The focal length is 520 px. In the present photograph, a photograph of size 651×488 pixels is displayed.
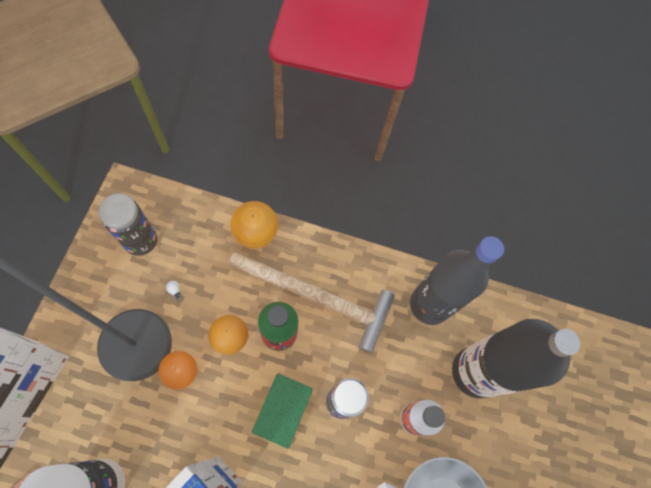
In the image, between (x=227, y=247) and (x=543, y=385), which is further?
(x=227, y=247)

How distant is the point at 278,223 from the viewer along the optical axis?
96.8 centimetres

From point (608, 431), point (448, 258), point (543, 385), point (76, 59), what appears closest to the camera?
point (543, 385)

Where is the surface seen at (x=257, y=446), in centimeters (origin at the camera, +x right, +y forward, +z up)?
(-10.9, 83.3, -32.4)

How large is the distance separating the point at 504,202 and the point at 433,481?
1321mm

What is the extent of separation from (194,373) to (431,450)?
0.40 metres

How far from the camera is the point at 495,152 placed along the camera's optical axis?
2.01 m

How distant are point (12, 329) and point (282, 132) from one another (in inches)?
44.00

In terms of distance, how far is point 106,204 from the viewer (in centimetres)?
80.8

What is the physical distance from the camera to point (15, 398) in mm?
754

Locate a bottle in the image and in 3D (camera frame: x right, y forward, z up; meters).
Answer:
[455,282], at (0.182, 0.730, -0.054)

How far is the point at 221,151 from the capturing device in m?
1.93

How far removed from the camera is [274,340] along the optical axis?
799 mm

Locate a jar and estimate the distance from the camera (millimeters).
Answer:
(128, 224), 806 millimeters

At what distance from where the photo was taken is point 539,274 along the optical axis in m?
1.85

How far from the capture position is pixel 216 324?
842 mm

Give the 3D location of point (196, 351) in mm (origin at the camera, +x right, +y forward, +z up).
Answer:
(-217, 878, -181)

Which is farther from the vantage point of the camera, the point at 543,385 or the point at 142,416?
the point at 142,416

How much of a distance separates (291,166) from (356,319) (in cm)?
112.6
